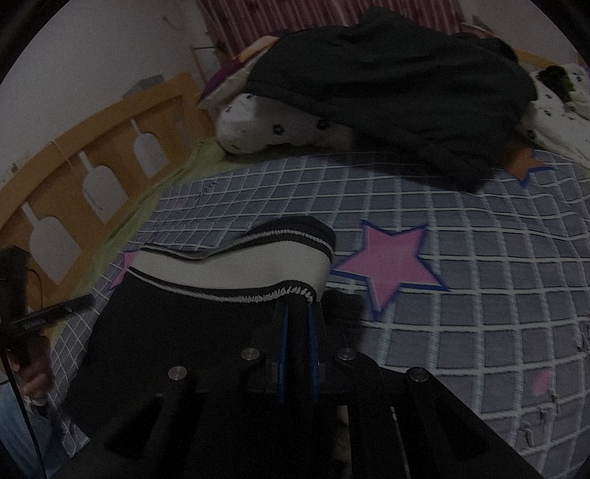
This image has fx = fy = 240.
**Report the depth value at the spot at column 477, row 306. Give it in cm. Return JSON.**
{"answer_cm": 16.2}

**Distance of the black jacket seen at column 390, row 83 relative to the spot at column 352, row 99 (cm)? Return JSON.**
{"answer_cm": 6.8}

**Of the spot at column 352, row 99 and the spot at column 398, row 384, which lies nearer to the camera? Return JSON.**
{"answer": "spot at column 398, row 384"}

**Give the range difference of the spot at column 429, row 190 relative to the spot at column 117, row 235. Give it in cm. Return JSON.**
{"answer_cm": -28.8}

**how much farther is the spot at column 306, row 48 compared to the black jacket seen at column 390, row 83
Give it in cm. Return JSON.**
{"answer_cm": 6.7}

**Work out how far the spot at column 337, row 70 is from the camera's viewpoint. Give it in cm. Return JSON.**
{"answer_cm": 31.1}

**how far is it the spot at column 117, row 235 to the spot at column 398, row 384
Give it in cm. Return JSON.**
{"answer_cm": 78.1}

